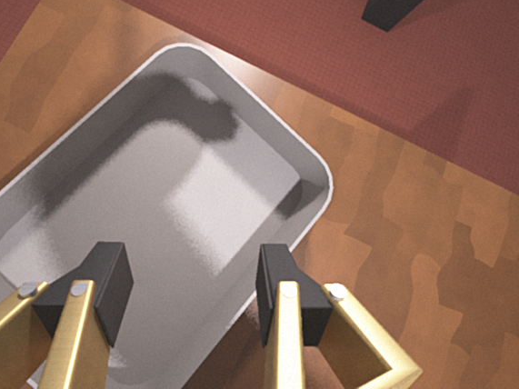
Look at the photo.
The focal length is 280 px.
How far are the tips of the gripper jaws from the bin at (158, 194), in centimeters?
21.7 centimeters

How far should the hand move laterally to line up with the surface at (146, 124), in centimeters?
Left: 7.9 centimeters

Quick sanity check: is the surface at (489, 252) closer than 68 centimeters to the end effector tips? Reply YES or NO.
YES

Align with the surface at (231, 285): left or right?
Right

How far away along the pointing direction is the surface at (146, 124) from the gripper fingertips, in centimeters?
23.1 centimeters

Looking at this photo, what's the depth of the surface at (231, 285), in centimeters?
31.2 centimeters

